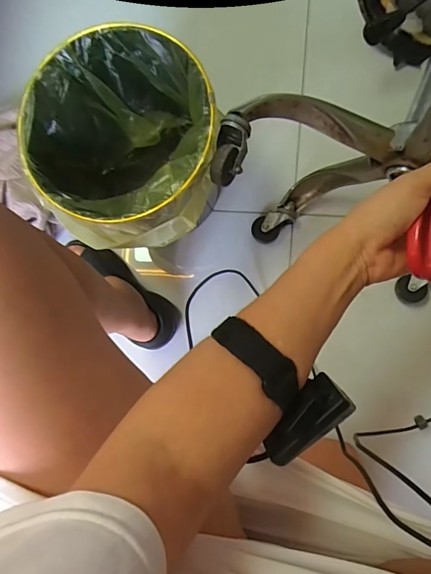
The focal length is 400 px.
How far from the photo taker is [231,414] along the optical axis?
238 millimetres

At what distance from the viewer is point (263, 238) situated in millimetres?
689

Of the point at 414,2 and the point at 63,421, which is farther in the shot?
the point at 414,2

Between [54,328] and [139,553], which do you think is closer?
[139,553]

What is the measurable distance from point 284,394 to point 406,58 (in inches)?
26.43

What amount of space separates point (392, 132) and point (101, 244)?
15.33 inches

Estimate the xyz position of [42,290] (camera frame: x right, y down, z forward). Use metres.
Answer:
(-0.124, 0.003, 0.290)

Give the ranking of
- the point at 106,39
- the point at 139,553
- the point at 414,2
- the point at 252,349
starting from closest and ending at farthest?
1. the point at 139,553
2. the point at 252,349
3. the point at 106,39
4. the point at 414,2

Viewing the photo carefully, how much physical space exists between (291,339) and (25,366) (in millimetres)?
177

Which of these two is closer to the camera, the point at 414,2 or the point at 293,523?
the point at 293,523

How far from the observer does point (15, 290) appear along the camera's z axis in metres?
0.273

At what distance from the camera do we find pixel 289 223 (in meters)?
0.689

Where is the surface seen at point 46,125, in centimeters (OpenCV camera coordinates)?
(-21.9, -21.0, 52.5)

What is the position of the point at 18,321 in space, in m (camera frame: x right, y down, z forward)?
(-0.132, 0.023, 0.270)

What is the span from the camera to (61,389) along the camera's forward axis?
10.96 inches

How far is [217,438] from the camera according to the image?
232mm

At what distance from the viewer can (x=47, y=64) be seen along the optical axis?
521 mm

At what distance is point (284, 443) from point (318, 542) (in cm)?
19.5

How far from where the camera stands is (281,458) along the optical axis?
0.290 m

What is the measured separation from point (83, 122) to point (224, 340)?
0.433 metres

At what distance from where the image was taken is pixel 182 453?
0.223 m

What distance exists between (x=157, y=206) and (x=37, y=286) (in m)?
0.228

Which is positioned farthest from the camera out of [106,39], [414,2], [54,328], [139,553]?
[414,2]
